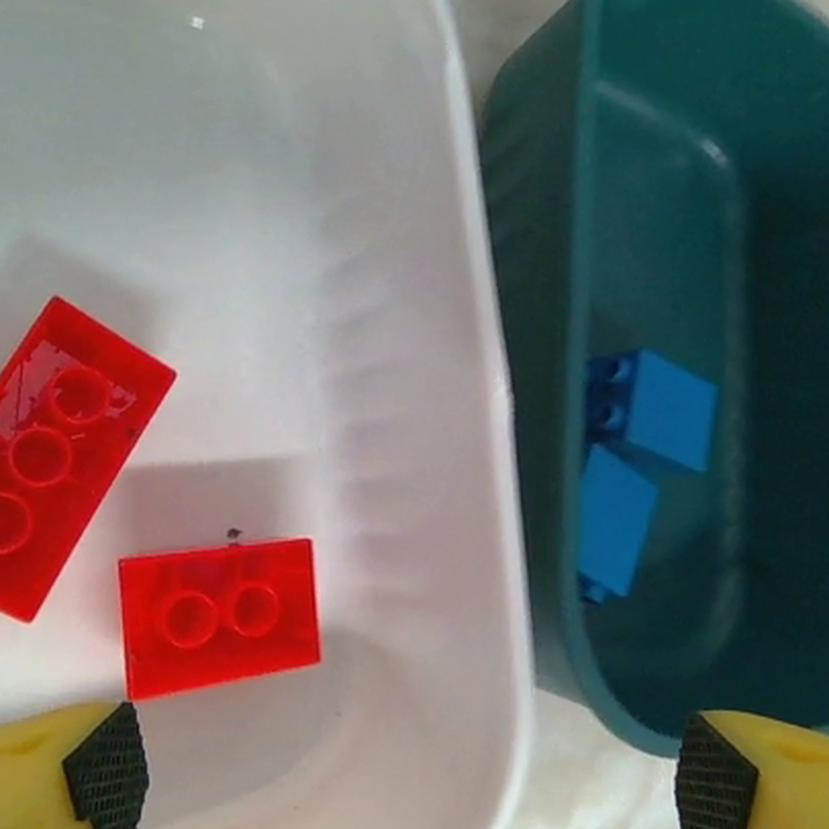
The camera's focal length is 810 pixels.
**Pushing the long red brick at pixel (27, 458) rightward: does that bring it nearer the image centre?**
yes

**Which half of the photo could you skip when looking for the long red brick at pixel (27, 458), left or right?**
right

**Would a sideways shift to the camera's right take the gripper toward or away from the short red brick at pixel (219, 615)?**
away from

